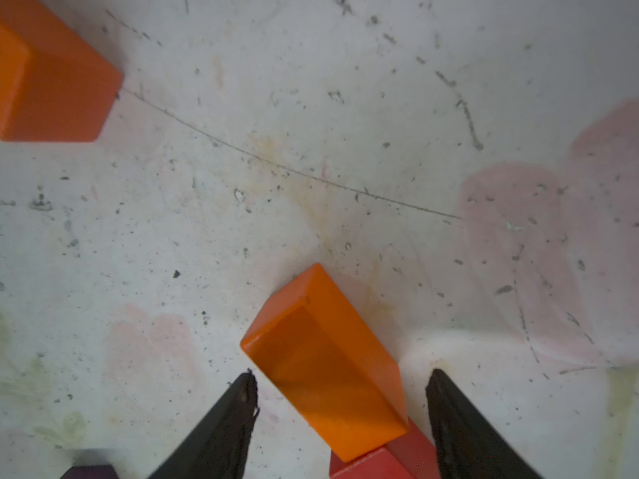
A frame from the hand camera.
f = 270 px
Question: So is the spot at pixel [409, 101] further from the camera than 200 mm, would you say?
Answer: No

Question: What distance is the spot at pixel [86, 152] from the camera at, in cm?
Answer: Around 12 cm

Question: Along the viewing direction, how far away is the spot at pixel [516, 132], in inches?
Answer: Around 3 in

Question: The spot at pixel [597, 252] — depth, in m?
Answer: Around 0.09 m

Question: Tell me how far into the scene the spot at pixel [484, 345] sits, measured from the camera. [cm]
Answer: Around 11 cm

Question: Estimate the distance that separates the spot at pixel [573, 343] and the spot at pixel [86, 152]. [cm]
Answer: Around 21 cm

